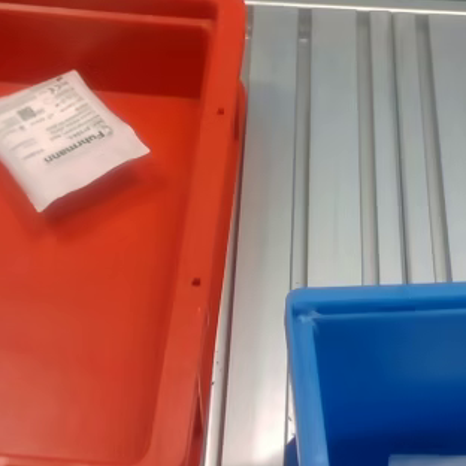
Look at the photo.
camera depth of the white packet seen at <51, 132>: 51.3 cm
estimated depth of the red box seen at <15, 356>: 46.1 cm
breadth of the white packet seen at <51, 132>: 6.6 cm
